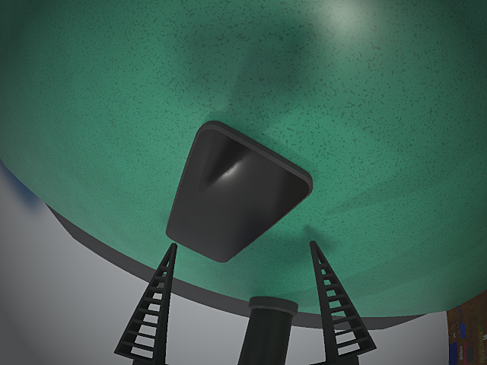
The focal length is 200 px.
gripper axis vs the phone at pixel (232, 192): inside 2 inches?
Yes.
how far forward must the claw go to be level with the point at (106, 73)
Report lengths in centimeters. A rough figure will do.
About 5 centimeters.
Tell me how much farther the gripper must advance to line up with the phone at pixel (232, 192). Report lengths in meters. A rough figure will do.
About 0.02 meters.
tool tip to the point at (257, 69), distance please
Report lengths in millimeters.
About 104 millimeters.
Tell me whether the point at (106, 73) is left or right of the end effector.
Left.
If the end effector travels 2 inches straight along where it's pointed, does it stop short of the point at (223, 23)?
No.
